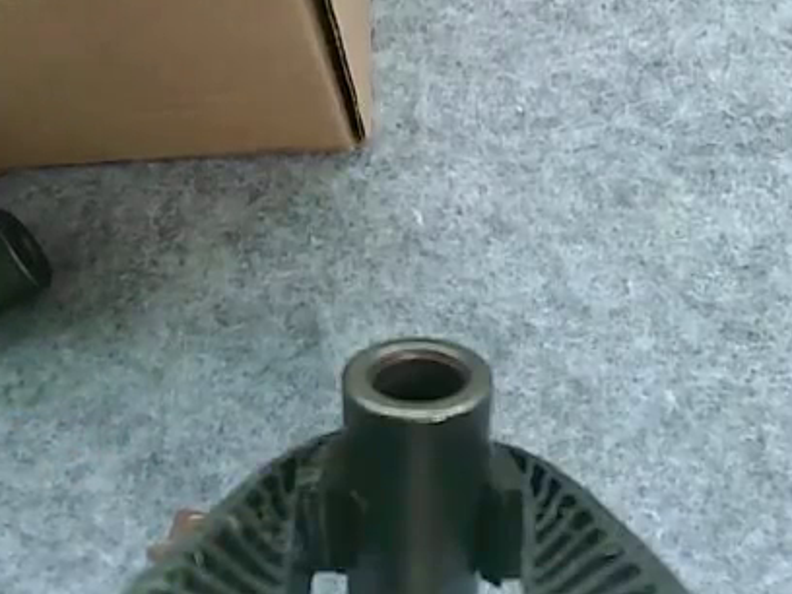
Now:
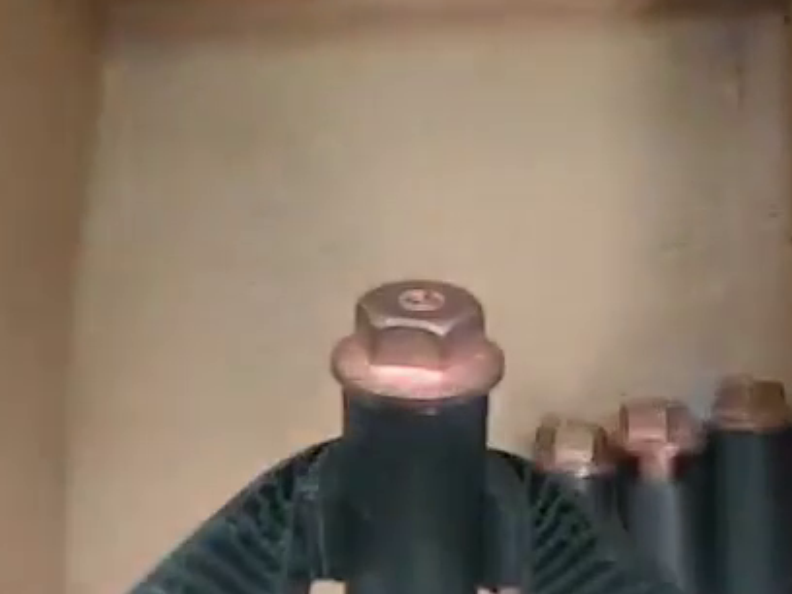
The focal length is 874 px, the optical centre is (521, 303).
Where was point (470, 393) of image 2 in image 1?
moved
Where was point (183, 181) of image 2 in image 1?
out of view
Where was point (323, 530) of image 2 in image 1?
on the gripper
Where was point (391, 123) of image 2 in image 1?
out of view
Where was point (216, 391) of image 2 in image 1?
out of view
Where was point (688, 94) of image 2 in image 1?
out of view
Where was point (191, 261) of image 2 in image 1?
out of view
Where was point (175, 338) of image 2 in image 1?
out of view
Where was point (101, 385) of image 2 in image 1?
out of view
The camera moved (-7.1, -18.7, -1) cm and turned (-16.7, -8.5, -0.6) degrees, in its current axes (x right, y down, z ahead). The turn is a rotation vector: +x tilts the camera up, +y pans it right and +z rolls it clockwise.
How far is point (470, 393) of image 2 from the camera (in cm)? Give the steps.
In image 1: it moved, so can't triangulate
Depth by eye ≈ 10.6 cm
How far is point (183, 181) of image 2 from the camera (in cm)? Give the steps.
In image 1: out of view, so can't triangulate
Depth by eye ≈ 22.7 cm
